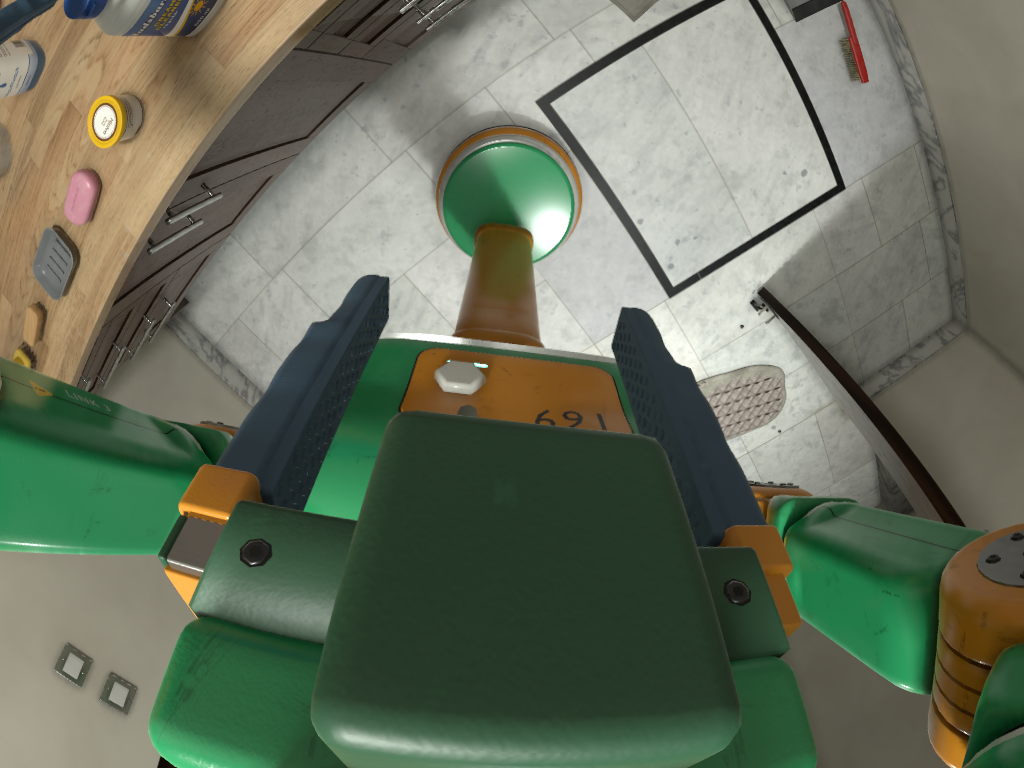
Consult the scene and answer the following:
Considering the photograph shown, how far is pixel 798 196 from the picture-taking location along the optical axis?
1328 mm

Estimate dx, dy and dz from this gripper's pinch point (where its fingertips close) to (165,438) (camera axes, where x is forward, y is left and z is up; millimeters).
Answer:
(16, 159, -51)

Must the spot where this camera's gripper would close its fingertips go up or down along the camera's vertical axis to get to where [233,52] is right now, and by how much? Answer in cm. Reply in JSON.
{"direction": "up", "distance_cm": 36.0}

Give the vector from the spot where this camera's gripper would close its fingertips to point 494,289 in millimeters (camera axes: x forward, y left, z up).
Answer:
(705, 29, 148)

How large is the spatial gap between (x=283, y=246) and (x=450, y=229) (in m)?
0.643

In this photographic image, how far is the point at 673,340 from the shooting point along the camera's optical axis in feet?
5.427

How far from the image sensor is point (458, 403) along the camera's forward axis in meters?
0.275

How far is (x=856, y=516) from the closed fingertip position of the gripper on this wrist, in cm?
20.6

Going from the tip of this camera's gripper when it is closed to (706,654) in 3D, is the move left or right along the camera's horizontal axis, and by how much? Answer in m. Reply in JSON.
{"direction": "right", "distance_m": 0.018}

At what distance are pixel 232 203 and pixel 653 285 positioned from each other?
129.8 cm

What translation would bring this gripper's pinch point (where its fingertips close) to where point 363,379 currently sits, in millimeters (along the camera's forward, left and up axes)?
(124, 90, -23)

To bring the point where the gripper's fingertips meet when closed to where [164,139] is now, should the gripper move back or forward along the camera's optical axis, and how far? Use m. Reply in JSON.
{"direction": "forward", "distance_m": 0.282}

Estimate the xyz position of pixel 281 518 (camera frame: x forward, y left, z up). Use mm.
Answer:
(60, 32, -19)

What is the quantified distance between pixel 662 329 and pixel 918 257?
1179 millimetres

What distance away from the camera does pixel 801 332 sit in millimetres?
1261

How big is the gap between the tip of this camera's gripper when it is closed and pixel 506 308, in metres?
0.650

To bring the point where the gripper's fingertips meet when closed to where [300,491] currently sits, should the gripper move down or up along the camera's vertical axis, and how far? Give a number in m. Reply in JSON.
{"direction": "down", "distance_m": 0.048}

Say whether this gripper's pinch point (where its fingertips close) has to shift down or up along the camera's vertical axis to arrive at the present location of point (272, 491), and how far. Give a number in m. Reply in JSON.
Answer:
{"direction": "down", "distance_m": 0.045}

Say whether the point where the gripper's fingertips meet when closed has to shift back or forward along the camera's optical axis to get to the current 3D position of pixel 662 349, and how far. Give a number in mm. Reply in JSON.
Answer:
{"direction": "back", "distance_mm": 26}

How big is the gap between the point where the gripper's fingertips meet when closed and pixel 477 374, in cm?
13.0
